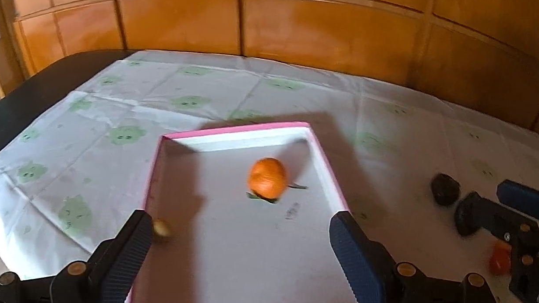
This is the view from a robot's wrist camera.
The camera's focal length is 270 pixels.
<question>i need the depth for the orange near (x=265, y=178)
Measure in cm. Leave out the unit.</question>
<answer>25.7</answer>
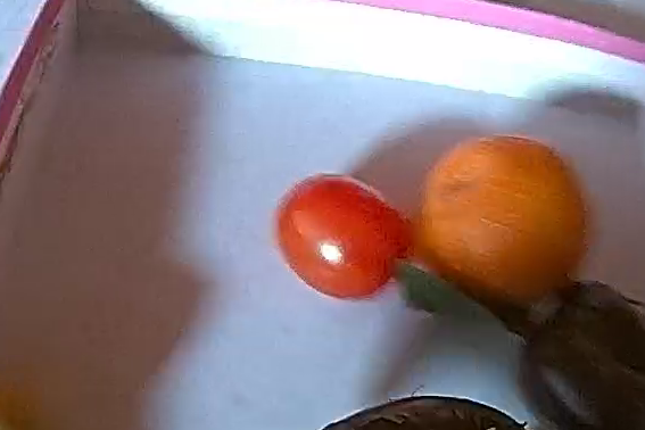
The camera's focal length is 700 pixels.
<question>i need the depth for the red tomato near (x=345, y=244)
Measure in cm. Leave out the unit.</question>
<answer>14.8</answer>
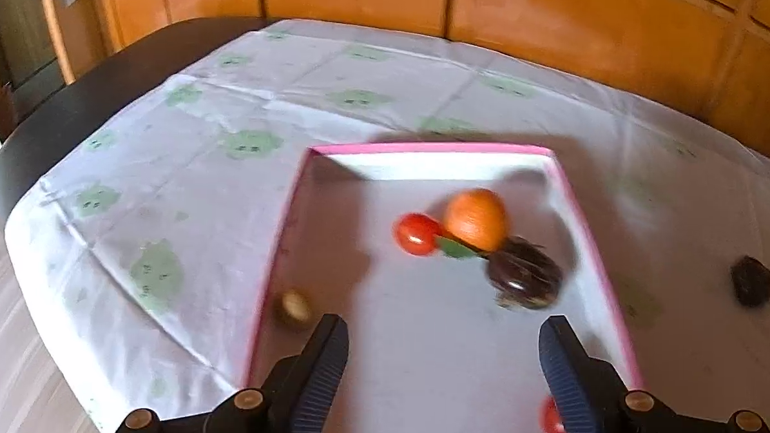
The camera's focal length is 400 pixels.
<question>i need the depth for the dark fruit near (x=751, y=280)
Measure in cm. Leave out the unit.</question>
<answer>23.1</answer>
